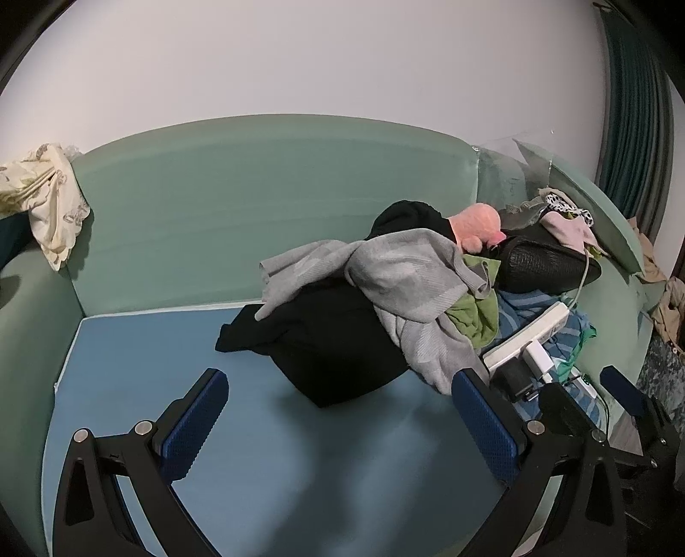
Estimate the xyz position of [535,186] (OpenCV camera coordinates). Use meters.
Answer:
(0.667, -0.359, 0.672)

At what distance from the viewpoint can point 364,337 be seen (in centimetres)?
43.5

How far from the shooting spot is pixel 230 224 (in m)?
0.48

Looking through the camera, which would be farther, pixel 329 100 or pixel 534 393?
pixel 329 100

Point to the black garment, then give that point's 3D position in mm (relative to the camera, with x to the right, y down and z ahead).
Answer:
(334, 343), at (-11, 81, 408)

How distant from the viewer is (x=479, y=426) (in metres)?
0.08

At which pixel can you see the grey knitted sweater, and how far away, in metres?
(407, 274), 0.390 metres

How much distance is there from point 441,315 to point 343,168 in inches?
13.86

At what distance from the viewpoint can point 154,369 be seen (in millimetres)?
365

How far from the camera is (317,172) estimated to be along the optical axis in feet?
1.63

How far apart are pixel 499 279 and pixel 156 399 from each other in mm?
647

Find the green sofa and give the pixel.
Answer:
(257, 193)

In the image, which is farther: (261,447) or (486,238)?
(486,238)

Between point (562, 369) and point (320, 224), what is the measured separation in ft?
1.99

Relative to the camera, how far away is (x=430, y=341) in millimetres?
383

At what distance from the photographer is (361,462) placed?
300 millimetres

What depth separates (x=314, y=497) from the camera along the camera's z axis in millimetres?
256

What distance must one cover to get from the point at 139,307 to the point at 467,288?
671mm

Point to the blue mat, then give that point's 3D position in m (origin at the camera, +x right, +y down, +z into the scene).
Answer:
[129, 364], at (-0.390, 0.135, 0.355)

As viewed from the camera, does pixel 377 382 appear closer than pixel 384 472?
No

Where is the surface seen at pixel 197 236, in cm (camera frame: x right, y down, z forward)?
(-28.8, -10.9, 46.6)
